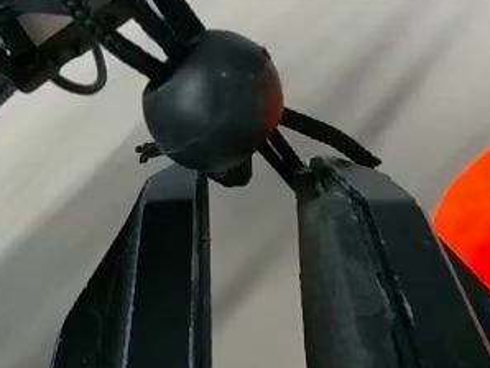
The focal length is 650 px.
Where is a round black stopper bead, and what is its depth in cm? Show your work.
Location: (214, 104)
Edge pixels: (168, 157), (267, 52)
Size in the image = sqrt((267 - 168)**2 + (157 - 52)**2) = 144 px
Physical size ~ 2.1 cm
Depth = focal length * physical size / size in the image = 650 * 2.1 / 144 = 9.5 cm
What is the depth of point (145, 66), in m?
0.094
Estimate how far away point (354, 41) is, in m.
0.351
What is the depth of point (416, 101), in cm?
28.4
